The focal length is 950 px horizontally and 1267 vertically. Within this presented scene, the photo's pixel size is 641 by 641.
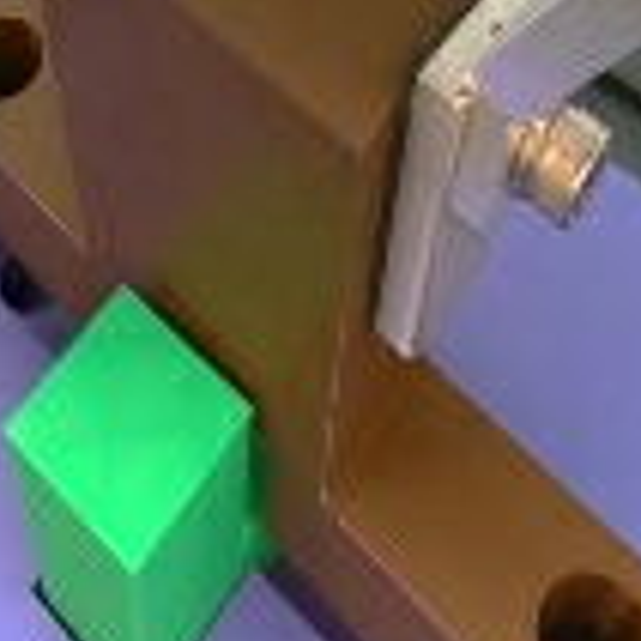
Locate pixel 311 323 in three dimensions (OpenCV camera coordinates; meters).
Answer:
(-0.002, 0.000, 0.134)

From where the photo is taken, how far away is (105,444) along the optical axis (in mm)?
153

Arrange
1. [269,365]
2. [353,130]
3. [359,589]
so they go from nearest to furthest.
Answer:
[353,130], [269,365], [359,589]

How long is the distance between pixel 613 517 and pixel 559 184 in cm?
12.1

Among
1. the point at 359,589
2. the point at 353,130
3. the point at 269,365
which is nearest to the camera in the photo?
the point at 353,130

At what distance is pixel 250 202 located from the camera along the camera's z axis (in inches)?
5.05

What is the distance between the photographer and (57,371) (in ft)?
0.52

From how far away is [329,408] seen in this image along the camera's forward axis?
0.474 ft

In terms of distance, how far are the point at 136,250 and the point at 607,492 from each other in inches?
4.71

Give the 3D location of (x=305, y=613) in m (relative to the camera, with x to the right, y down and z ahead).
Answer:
(-0.004, 0.051, 0.220)

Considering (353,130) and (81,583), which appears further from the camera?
(81,583)

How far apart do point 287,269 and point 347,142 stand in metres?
0.03

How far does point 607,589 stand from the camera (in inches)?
6.61

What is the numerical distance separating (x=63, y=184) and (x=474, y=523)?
0.10 m

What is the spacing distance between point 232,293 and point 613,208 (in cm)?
14.6

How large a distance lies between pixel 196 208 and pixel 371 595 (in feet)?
0.21

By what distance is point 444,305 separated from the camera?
132 mm

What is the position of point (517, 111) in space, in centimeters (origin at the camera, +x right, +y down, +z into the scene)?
(2.1, -1.7, 10.8)

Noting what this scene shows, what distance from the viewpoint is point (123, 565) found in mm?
146

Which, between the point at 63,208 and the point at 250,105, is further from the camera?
the point at 63,208

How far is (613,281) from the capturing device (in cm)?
24.9

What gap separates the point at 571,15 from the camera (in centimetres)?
10.1

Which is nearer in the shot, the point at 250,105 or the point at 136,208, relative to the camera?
the point at 250,105
